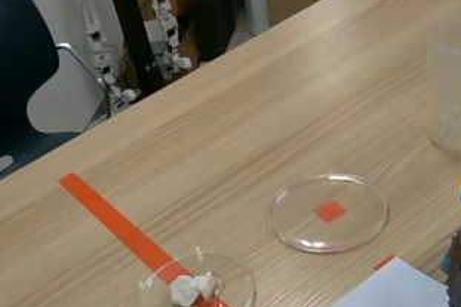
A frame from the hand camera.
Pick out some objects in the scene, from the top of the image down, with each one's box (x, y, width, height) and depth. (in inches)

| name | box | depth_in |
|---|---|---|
| clear petri dish | [270, 174, 118, 80] | 18.9 |
| white chunk | [194, 274, 24, 27] | 17.3 |

